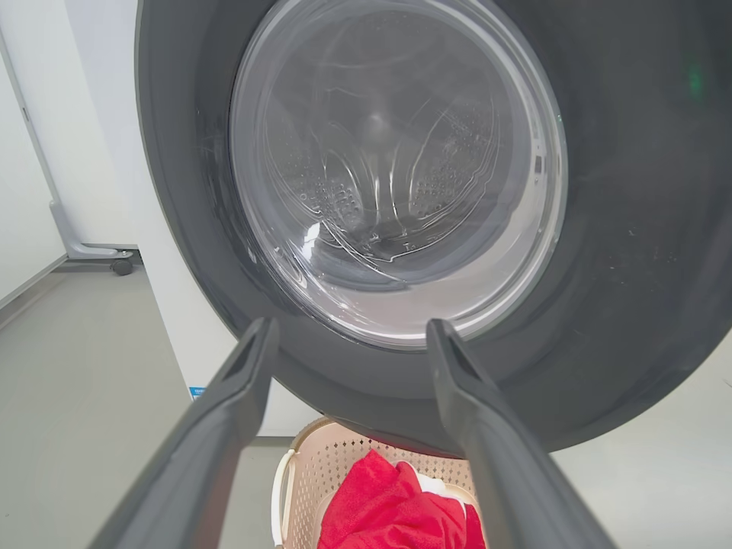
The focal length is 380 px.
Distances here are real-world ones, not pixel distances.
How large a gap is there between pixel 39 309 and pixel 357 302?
3.067 feet

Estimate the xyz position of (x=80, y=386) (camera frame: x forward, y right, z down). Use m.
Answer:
(0.696, -0.544, 0.215)

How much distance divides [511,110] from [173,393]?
0.703 m

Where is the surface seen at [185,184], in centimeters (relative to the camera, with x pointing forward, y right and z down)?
(37.3, -18.2, -9.0)

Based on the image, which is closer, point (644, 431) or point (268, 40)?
point (268, 40)

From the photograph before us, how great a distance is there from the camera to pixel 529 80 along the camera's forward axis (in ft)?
1.110

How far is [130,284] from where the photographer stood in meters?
1.021

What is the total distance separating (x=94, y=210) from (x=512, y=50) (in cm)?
113.2

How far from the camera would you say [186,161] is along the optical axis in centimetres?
36.5

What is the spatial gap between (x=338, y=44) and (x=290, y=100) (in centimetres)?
7.2

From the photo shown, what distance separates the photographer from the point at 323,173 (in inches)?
16.86

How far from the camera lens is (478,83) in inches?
14.27

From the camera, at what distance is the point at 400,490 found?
41.6cm

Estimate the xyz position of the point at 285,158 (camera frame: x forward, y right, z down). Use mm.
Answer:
(412, -89, -128)

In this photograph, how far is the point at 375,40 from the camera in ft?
1.149

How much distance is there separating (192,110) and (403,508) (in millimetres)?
449

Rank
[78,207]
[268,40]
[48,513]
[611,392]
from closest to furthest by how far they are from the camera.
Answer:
[611,392], [268,40], [48,513], [78,207]

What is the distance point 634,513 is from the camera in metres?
0.516

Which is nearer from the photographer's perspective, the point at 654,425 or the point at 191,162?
the point at 191,162

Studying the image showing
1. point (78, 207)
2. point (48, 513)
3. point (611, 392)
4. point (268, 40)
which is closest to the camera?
point (611, 392)

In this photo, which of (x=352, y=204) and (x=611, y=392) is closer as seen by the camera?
(x=611, y=392)

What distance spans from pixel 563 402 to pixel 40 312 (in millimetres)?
1146

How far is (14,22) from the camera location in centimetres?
76.2
